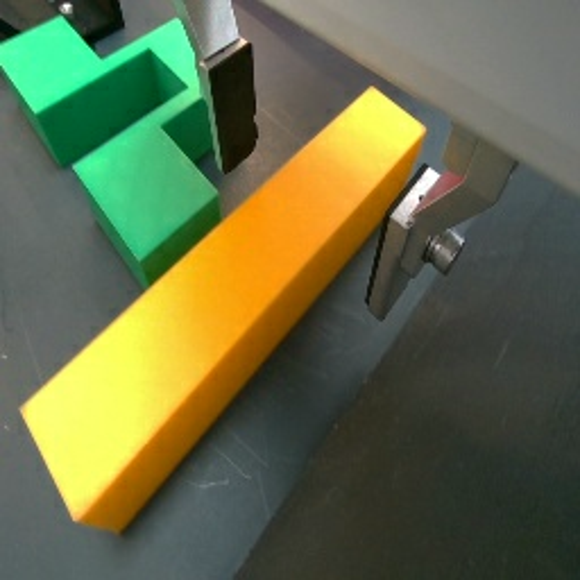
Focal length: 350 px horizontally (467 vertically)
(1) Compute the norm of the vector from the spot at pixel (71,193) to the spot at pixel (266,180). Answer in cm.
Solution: That's roughly 11.4 centimetres.
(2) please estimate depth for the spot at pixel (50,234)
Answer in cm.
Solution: It's about 19.3 centimetres away.
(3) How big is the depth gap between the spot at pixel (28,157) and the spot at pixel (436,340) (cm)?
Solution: My estimate is 6.8 centimetres.
